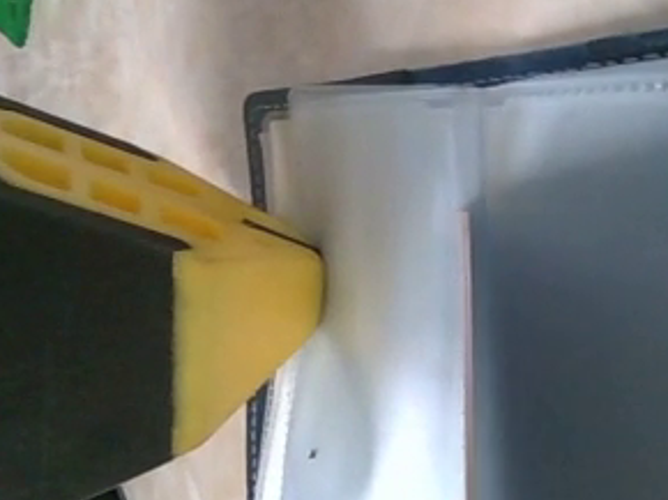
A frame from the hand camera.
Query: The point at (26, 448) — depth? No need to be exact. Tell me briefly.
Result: From the viewpoint of this photo, the point at (26, 448) is 0.14 metres away.
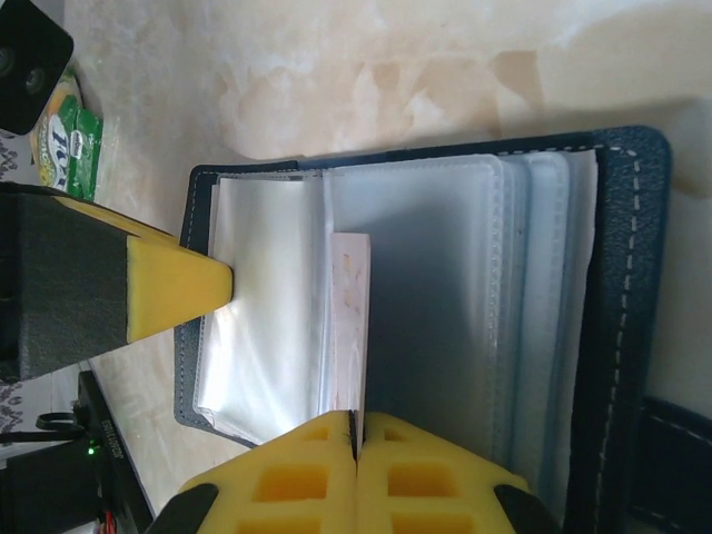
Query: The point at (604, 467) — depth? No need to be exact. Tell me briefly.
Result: From the viewpoint of this photo, the point at (604, 467) is 0.07 metres away.
